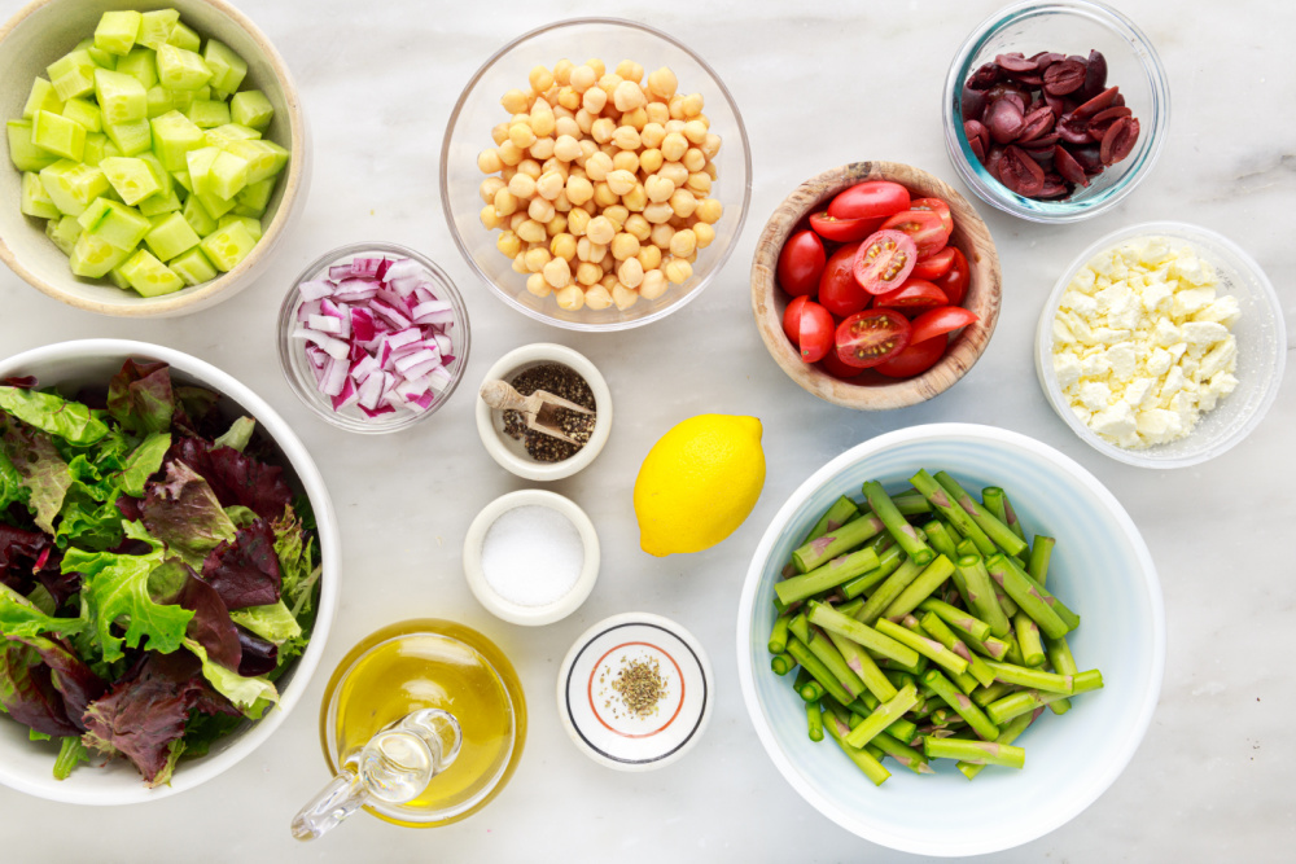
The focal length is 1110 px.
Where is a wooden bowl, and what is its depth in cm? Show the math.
Location: (874, 382)
Opposite edges: (757, 245), (990, 333)
Apparent size = sqrt((990 - 757)^2 + (333 - 245)^2) = 249 px
True size: about 11.2 cm
Depth = focal length * true size / apparent size = 1110 * 11.2 / 249 = 49.9 cm
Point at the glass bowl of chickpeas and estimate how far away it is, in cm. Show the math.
Location: (596, 174)
Opposite edges: (539, 29), (653, 319)
Apparent size = sqrt((653 - 539)^2 + (319 - 29)^2) = 312 px
True size: about 14.1 cm
Depth = focal length * true size / apparent size = 1110 * 14.1 / 312 = 50.2 cm
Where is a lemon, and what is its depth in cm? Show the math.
Location: (699, 483)
Opposite edges: (644, 551), (752, 417)
Apparent size = sqrt((752 - 644)^2 + (551 - 417)^2) = 172 px
True size: about 7.7 cm
Depth = focal length * true size / apparent size = 1110 * 7.7 / 172 = 49.7 cm
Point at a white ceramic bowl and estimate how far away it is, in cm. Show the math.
Location: (1049, 742)
Opposite edges: (885, 843), (1068, 459)
Apparent size = sqrt((1068 - 885)^2 + (843 - 459)^2) = 425 px
True size: about 18.8 cm
Depth = focal length * true size / apparent size = 1110 * 18.8 / 425 = 49.1 cm
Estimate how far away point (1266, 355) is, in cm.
54.1
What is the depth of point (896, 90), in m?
0.561
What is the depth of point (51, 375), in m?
0.489
